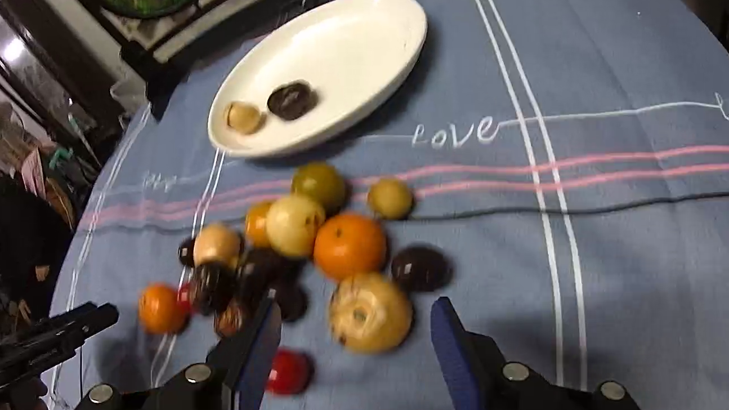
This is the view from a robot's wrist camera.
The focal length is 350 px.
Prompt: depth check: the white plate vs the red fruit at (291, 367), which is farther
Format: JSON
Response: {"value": "white plate"}

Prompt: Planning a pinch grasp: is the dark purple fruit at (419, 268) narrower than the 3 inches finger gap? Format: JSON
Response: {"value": true}

